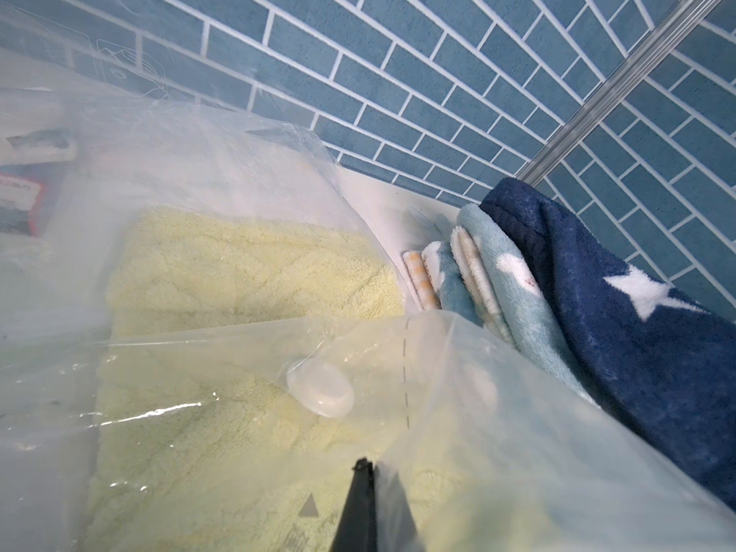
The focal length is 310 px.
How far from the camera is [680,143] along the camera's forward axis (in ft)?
1.618

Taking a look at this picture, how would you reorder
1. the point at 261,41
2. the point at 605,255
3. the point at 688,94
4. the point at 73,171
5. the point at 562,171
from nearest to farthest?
the point at 73,171 < the point at 605,255 < the point at 261,41 < the point at 688,94 < the point at 562,171

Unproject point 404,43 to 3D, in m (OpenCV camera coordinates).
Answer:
(0.049, -0.288, 0.425)

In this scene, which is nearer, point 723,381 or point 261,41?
point 723,381

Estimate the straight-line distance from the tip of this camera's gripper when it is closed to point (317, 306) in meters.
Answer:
0.175

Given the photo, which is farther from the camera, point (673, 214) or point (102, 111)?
point (673, 214)

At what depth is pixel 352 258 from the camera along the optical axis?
0.300 meters

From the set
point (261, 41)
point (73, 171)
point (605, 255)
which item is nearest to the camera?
point (73, 171)

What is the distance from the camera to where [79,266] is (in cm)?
22.1

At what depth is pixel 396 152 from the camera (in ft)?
1.812

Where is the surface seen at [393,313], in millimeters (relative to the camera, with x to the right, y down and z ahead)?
(25, 34, 288)

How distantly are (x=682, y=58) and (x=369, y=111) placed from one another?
0.510 metres

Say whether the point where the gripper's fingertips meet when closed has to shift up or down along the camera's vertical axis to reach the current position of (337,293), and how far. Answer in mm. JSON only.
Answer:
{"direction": "up", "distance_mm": 40}

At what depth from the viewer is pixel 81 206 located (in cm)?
25.0

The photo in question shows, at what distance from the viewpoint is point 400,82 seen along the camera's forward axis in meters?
0.462

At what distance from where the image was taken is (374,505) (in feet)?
0.236

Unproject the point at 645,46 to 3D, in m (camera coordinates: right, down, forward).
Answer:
(0.462, -0.356, 0.522)

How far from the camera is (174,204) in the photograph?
11.46 inches

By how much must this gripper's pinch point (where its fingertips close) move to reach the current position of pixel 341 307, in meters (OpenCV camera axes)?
(-0.025, -0.028, 0.178)

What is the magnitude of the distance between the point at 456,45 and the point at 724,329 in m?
0.431

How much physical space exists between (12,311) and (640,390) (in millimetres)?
439

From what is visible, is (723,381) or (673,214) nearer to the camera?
(723,381)

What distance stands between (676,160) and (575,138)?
0.168 metres

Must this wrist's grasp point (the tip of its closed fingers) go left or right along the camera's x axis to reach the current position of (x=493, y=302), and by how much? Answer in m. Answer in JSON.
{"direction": "right", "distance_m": 0.135}

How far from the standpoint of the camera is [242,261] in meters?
0.251

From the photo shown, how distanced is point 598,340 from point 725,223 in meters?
0.401

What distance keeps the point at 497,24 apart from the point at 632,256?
41.9 cm
